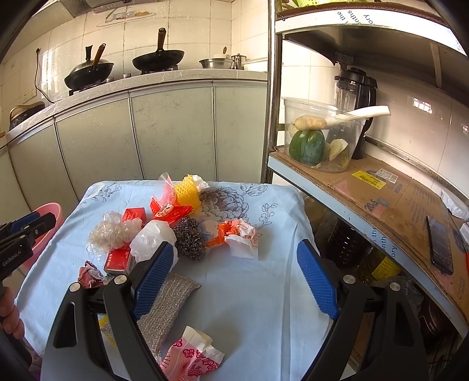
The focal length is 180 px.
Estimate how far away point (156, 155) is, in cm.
80.1
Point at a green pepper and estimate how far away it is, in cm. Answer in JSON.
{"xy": [308, 143], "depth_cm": 38.7}
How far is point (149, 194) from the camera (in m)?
0.371
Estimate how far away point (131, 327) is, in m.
0.043
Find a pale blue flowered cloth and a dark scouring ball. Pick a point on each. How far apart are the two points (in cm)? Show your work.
Pale blue flowered cloth: at (259, 312), depth ~ 17.7 cm
Dark scouring ball: at (189, 237), depth ~ 23.8 cm
Offset across the image ~ 12.1 cm
Depth offset = 23.8 - 17.7 = 6.1 cm
Straight-line distance = sqrt(offset across the image**2 + depth offset**2) = sqrt(12.1**2 + 6.1**2) = 13.6 cm
